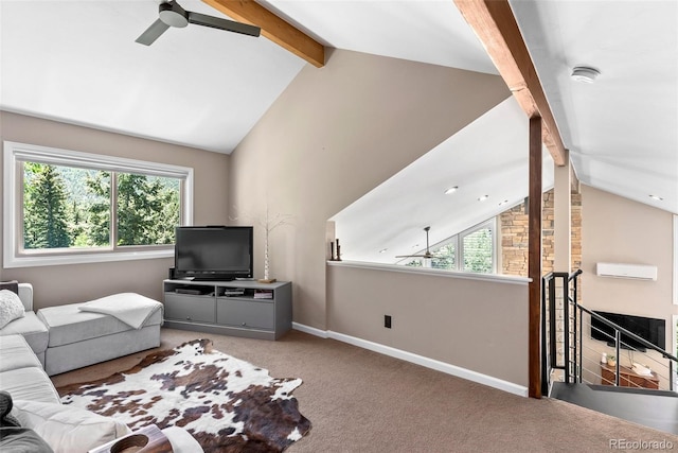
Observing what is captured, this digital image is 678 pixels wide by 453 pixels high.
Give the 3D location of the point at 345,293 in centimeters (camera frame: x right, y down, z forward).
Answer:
(8, 73, 381)

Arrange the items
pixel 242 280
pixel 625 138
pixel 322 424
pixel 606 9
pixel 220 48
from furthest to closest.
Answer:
pixel 242 280, pixel 220 48, pixel 625 138, pixel 322 424, pixel 606 9

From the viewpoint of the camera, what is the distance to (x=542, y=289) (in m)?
2.75

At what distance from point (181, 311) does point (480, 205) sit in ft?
15.2

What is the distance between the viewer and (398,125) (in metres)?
3.29

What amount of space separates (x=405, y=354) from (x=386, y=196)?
64.0 inches

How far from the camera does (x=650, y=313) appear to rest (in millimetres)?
5441

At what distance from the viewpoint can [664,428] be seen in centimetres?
223

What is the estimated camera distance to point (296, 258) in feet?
13.9

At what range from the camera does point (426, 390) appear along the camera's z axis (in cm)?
274

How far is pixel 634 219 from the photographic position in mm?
5578

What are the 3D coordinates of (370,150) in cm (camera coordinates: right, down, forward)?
(32, -77, 352)

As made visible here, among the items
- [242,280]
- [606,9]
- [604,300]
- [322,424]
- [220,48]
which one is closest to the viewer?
[606,9]

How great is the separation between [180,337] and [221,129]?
2.63 metres

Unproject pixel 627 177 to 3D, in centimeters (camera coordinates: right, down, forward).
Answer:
(343, -58, 415)

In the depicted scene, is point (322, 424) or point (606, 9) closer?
point (606, 9)

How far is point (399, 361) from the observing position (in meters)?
3.32

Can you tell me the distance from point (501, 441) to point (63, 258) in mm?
4357

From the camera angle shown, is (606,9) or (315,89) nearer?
(606,9)

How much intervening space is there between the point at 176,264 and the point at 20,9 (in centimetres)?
267

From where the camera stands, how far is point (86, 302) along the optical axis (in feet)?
11.9

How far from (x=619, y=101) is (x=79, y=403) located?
4.10 m

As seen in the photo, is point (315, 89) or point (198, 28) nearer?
point (198, 28)
